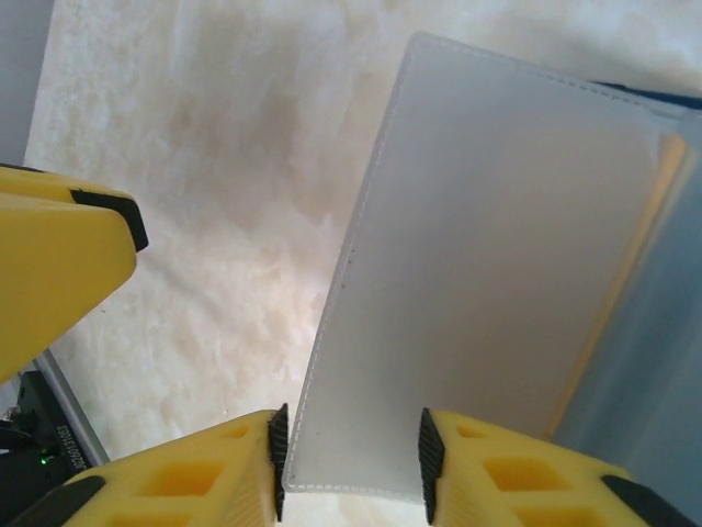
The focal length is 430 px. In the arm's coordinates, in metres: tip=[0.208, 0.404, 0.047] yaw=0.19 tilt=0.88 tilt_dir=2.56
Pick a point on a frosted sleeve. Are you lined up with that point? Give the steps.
Frosted sleeve: at (494, 243)
Going straight down, the gripper lands at: (403, 416)
Gap right in the image ≈ 0.023 m
Gap up in the image ≈ 0.041 m
Image right, in the arm's axes = (cos(yaw), sin(yaw)) = (cos(0.19), sin(0.19)) = (0.982, 0.189)
Image up, in the arm's axes = (-sin(yaw), cos(yaw)) = (-0.189, 0.982)
Move = gap right × image right + gap up × image up = 0.023 × (0.982, 0.189) + 0.041 × (-0.189, 0.982) = (0.015, 0.045) m
Target = tip + move = (0.208, 0.404) + (0.015, 0.045) = (0.223, 0.449) m
Distance to move = √(0.015² + 0.045²) = 0.047 m
Lined up (within 0.02 m)? 0.047 ≥ 0.02, so no
